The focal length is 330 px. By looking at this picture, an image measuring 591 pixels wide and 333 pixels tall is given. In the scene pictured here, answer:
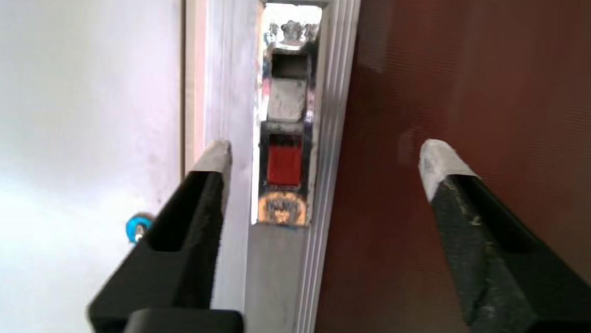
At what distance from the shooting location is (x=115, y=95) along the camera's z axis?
0.40 meters

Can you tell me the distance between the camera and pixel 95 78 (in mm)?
392

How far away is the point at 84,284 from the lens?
476 mm

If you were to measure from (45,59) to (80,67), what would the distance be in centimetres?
4.2

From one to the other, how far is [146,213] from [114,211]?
4.7cm

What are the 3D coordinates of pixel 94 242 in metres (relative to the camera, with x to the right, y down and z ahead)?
(-0.274, 0.103, 0.458)

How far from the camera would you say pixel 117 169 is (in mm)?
424

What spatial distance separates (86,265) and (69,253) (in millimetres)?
29

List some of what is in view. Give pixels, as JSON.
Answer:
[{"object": "small red latch", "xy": [284, 165]}]

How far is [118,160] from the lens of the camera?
0.42 m

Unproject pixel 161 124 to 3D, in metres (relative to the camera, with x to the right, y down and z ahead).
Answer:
(-0.160, -0.050, 0.401)

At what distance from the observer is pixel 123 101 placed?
15.63 inches

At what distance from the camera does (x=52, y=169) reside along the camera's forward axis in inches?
17.07

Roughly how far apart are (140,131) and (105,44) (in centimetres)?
10.3

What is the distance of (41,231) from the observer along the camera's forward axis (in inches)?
18.19
